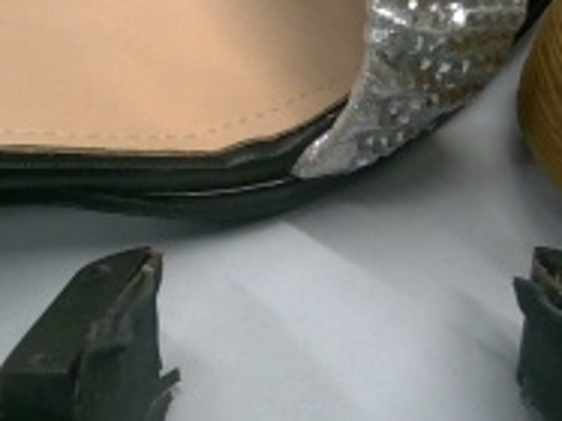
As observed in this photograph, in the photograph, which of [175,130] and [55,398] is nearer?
[55,398]

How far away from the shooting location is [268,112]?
11.5 centimetres

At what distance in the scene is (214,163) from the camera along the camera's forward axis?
0.11 m

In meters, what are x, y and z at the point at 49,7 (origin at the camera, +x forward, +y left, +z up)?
(0.124, 0.043, 0.037)

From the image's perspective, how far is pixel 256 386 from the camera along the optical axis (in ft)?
0.34

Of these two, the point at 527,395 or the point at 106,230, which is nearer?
the point at 527,395

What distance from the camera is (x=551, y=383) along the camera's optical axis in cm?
8.1

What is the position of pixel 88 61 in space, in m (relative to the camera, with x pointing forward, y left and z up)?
(0.116, 0.033, 0.026)

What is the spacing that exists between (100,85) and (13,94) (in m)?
0.01

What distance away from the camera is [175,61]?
121 mm

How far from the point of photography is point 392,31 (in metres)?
0.09

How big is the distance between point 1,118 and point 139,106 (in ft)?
0.07

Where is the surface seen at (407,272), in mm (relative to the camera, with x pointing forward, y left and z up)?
(116, -22, -11)

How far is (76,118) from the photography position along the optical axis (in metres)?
0.10

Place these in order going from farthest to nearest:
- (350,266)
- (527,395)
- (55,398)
1. (350,266)
2. (527,395)
3. (55,398)

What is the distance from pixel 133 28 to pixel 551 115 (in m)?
0.08

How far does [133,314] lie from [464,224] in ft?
0.22

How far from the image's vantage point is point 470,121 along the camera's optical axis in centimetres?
13.5

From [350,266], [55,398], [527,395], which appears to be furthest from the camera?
[350,266]

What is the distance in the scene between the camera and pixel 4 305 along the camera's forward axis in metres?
0.11

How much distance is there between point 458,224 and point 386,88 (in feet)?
0.12

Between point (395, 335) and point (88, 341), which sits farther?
point (395, 335)
